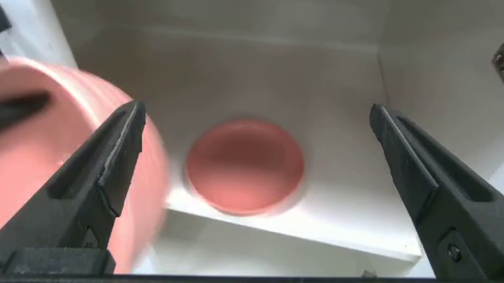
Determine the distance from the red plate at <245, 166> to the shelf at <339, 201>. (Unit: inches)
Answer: 5.7 inches
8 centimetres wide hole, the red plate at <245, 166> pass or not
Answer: no
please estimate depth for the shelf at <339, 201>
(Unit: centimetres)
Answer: 43.1 centimetres
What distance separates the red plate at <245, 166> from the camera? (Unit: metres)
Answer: 0.456 metres
